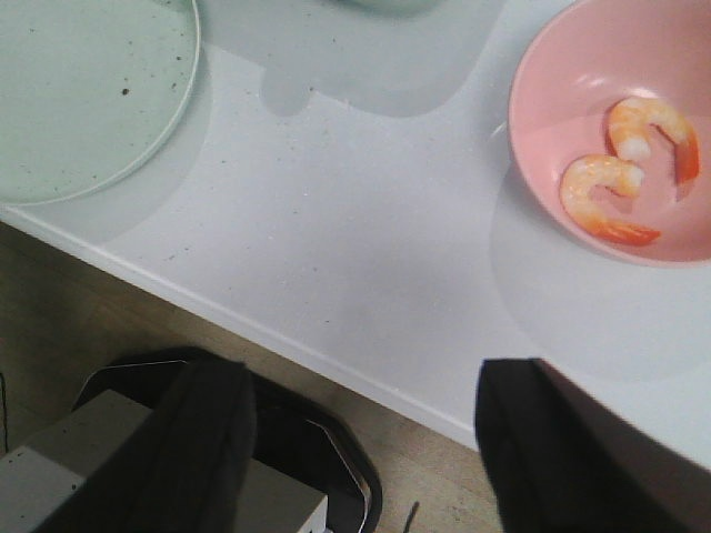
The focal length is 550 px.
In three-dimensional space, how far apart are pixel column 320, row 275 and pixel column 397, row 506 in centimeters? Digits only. 87.5
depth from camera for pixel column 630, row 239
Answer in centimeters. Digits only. 27.6
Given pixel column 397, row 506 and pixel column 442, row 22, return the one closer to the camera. pixel column 442, row 22
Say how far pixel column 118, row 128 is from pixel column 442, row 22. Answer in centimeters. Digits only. 19.9
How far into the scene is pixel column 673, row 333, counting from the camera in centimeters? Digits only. 28.2
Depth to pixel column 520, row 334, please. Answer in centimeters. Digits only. 28.7
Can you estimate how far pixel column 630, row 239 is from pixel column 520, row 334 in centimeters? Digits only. 7.2
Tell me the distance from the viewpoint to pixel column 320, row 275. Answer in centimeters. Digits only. 30.0
